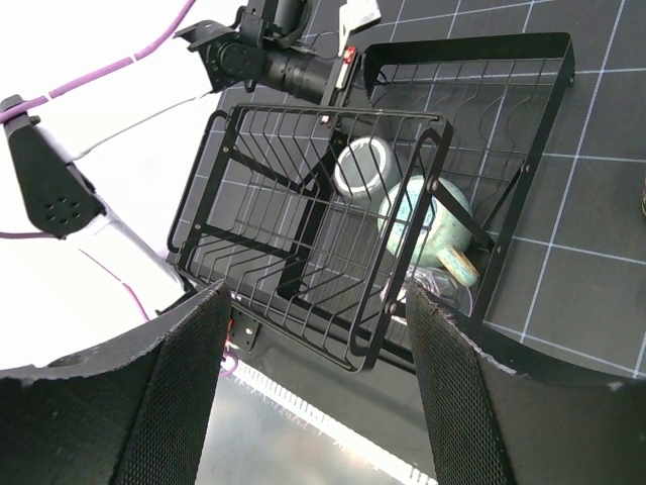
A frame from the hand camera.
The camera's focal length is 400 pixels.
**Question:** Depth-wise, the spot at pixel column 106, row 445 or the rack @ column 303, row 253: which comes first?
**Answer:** Pretty sure it's the spot at pixel column 106, row 445.

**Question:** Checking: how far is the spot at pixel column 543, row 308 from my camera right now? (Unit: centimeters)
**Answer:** That's 44.4 cm.

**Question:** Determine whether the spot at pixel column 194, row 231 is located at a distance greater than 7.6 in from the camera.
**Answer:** Yes

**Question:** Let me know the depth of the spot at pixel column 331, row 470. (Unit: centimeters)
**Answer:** It's roughly 54.4 cm from the lens.

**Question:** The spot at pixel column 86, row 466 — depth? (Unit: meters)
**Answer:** 0.063 m, roughly.

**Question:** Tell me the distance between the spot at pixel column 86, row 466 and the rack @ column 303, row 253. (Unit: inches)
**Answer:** ~22.0 in

